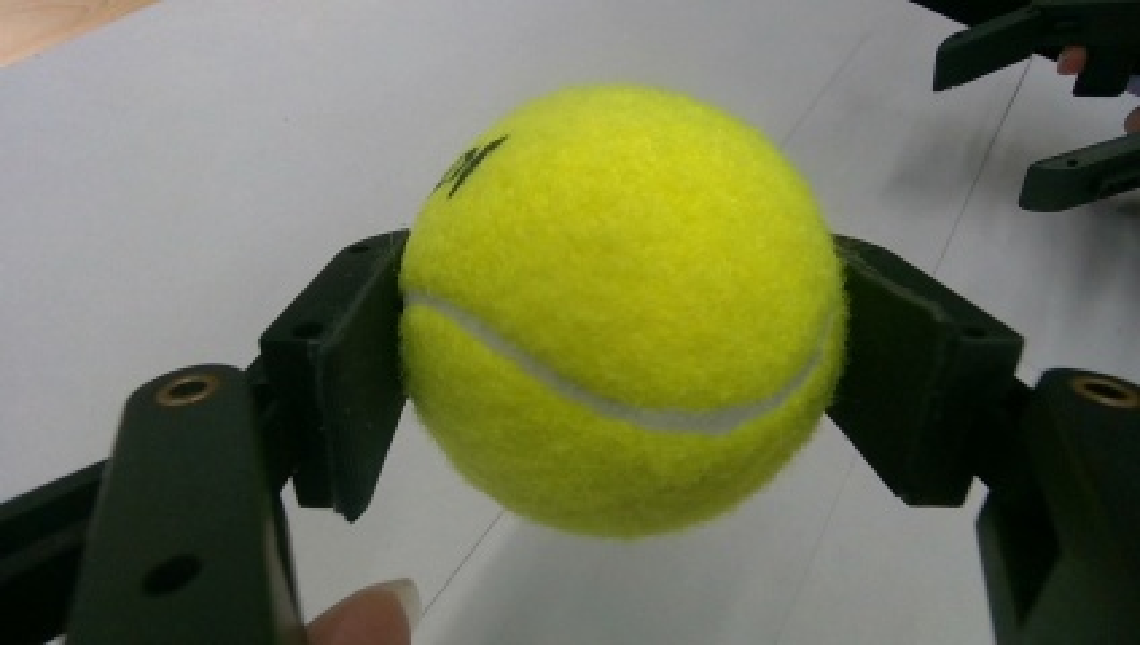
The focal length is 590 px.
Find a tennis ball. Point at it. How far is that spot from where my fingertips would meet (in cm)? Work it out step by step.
Where the fingertips would meet: at (596, 297), depth ~ 10.8 cm
Tennis ball: at (622, 321), depth ~ 7.3 cm
Ahead = object depth - fingertip depth = 7.3 - 10.8 = -3.5 cm
Right of the fingertips ~ 0.2 cm
Down from the fingertips ~ 0.4 cm
Straight-line distance = sqrt(ahead**2 + right**2 + down**2) = sqrt((-3.5)**2 + 0.2**2 + 0.4**2) = 3.5 cm
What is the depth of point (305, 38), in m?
0.30
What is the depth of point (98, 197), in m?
0.23
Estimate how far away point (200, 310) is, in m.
0.21
